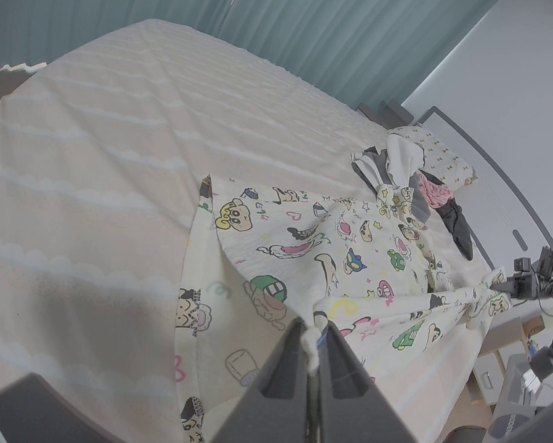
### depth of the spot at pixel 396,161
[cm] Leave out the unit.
48.8

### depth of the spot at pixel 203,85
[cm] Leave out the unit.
40.4

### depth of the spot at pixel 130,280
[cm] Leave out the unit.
15.0

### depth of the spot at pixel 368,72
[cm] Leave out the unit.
123.3

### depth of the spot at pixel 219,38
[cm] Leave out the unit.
90.7

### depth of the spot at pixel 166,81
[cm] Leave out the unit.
34.3

